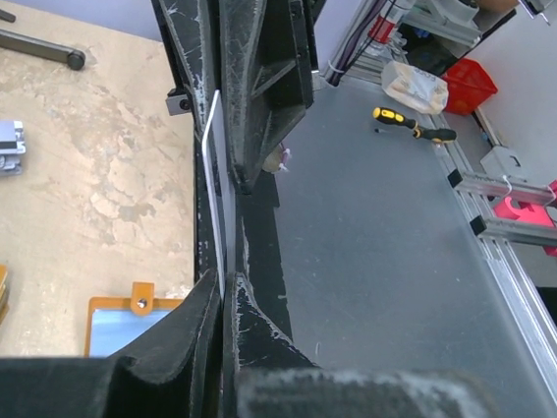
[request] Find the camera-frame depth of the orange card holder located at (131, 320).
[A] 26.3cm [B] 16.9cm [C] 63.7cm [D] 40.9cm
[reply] D
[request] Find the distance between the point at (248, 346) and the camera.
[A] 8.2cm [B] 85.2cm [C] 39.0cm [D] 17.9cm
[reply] A
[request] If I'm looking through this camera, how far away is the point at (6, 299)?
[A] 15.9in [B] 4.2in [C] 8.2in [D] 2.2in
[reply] A
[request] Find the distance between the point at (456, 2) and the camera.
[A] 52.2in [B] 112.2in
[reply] A
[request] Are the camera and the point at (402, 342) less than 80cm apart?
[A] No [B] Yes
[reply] B
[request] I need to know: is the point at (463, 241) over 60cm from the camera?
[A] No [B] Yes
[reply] B
